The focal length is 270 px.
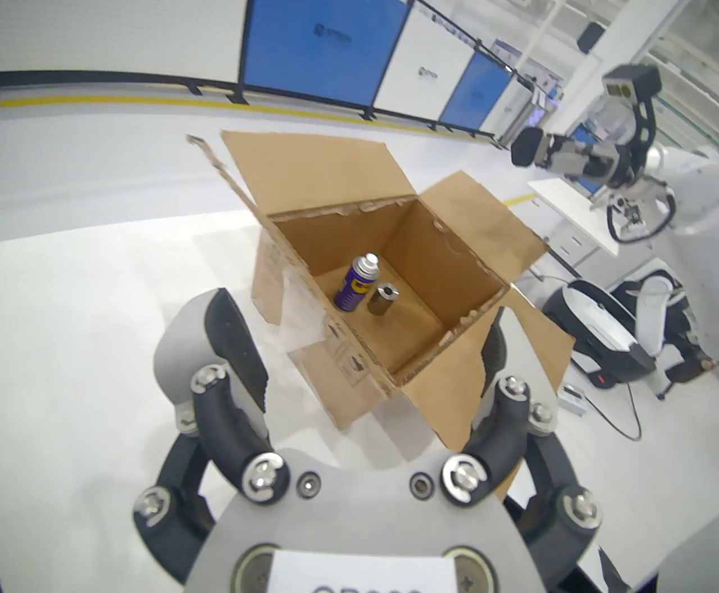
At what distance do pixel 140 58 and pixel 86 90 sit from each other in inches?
14.63

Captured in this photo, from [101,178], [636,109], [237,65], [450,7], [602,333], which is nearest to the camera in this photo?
[636,109]

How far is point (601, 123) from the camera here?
5.596 metres

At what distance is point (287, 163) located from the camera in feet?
1.124

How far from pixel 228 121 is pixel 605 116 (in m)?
7.863

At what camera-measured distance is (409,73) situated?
2.795 m

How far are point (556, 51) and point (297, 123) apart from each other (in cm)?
656.7

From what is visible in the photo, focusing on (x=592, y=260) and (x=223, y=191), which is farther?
(x=592, y=260)

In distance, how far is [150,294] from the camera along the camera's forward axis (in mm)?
351

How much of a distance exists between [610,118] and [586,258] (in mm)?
5725

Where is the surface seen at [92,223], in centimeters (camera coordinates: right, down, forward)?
(-105.8, -28.0, 97.1)

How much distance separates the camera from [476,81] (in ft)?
11.397

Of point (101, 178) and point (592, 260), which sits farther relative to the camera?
point (592, 260)

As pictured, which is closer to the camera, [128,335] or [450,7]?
[128,335]

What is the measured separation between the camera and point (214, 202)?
4.278 feet

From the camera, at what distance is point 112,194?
1089mm

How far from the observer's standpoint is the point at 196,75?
175.8 cm

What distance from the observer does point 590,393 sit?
160.4 centimetres

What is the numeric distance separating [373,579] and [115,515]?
0.325 m

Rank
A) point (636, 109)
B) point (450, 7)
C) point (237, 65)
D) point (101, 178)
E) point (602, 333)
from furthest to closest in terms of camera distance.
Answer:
1. point (450, 7)
2. point (237, 65)
3. point (602, 333)
4. point (101, 178)
5. point (636, 109)

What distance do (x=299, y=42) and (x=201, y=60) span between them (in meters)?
0.755

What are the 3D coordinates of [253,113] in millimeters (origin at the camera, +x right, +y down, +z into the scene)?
(-878, -1418, 2011)

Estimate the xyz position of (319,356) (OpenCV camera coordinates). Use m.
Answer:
(-0.054, 0.070, 0.311)
